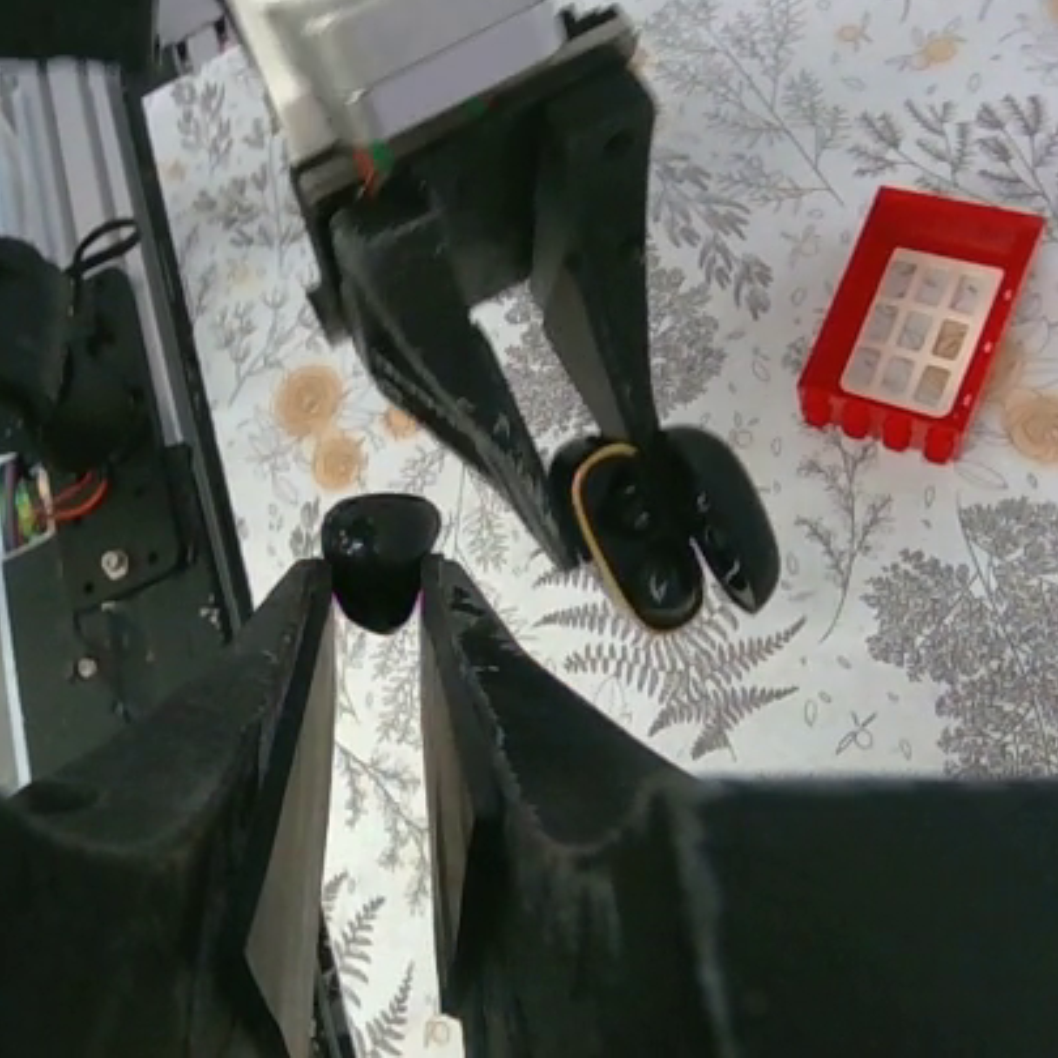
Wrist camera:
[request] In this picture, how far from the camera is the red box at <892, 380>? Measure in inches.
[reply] Roughly 18.4 in.
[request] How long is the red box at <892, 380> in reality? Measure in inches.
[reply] 4.1 in.
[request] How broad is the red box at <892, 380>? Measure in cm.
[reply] Probably around 6.5 cm.
